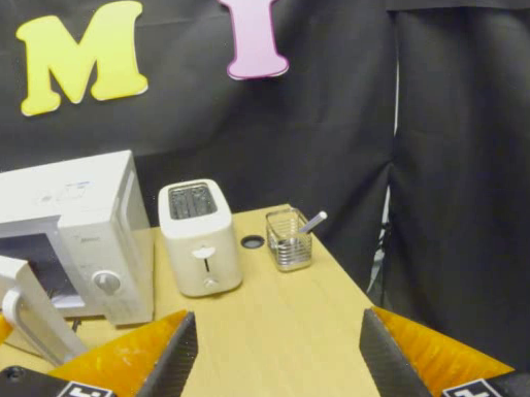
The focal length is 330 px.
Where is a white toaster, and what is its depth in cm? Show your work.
Position in the image: (195, 218)
Opposite edges: (166, 244), (233, 231)
Apparent size = sqrt((233 - 166)**2 + (244 - 231)**2) = 68 px
True size ~ 11.1 cm
Depth = focal length * true size / apparent size = 330 * 11.1 / 68 = 53.9 cm
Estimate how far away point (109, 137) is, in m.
0.799
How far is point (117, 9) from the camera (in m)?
0.692
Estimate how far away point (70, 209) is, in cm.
39.3
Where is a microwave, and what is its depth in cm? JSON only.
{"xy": [53, 214], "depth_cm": 37.9}
